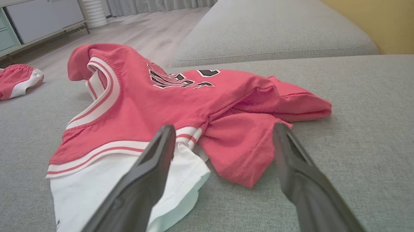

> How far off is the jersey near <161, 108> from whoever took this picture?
~26.0 centimetres
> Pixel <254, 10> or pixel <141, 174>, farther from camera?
Pixel <254, 10>
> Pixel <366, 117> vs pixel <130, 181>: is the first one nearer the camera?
No
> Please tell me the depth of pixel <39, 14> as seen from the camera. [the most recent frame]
~228.7 centimetres
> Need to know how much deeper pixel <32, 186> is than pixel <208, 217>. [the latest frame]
~5.7 centimetres
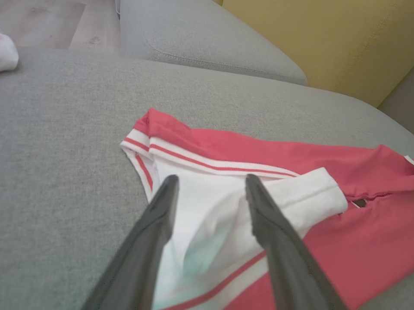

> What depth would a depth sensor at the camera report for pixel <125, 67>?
~29.4 centimetres
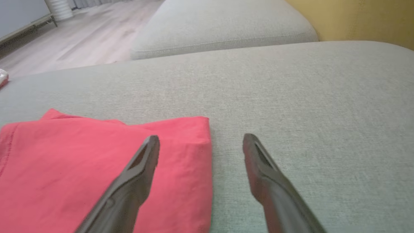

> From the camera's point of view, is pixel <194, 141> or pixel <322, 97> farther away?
Pixel <322, 97>
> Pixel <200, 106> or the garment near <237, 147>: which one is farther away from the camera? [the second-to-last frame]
Pixel <200, 106>
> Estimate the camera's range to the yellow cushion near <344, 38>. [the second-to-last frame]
~64.4 centimetres
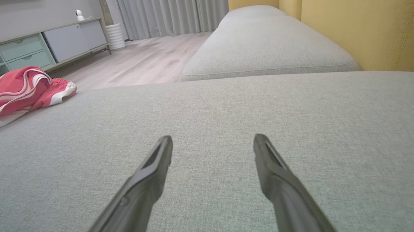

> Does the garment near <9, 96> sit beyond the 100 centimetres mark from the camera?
No
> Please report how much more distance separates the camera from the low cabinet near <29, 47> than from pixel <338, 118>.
~164.2 centimetres
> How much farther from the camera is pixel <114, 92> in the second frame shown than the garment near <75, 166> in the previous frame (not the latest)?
7.4 centimetres
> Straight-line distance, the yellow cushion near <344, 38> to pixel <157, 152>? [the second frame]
~76.3 centimetres
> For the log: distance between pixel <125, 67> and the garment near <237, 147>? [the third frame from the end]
~20.4 centimetres
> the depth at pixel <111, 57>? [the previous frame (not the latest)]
~151.5 centimetres
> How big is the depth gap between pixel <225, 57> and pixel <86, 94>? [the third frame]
~6.7 centimetres
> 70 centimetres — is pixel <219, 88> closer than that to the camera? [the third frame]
Yes
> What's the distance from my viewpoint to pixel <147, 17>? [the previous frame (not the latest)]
~230.7 centimetres
